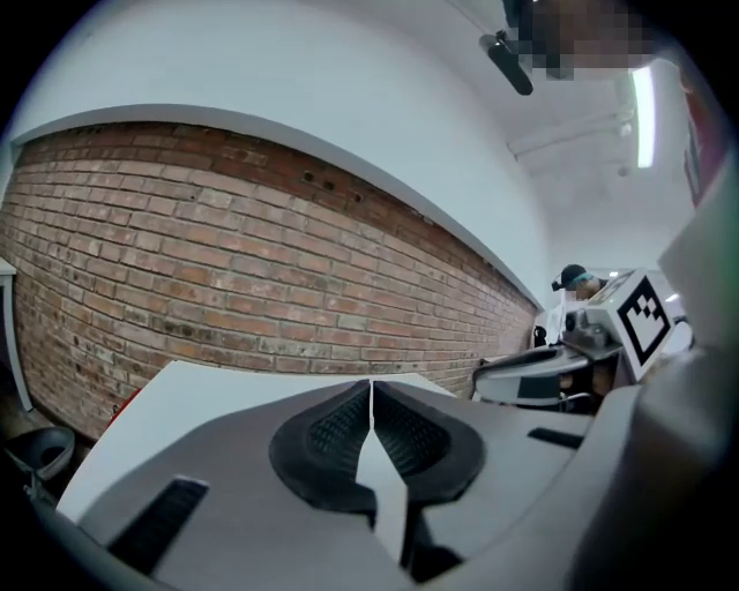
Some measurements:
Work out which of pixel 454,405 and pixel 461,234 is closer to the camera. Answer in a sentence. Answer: It looks like pixel 454,405 is nearer.
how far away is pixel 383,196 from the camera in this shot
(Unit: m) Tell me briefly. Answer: Roughly 0.679 m from the viewpoint.
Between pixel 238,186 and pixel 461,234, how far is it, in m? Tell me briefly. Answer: Best guess: 0.977 m.
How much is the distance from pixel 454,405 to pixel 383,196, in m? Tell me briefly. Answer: About 0.771 m apart.
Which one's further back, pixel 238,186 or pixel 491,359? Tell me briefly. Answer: pixel 491,359
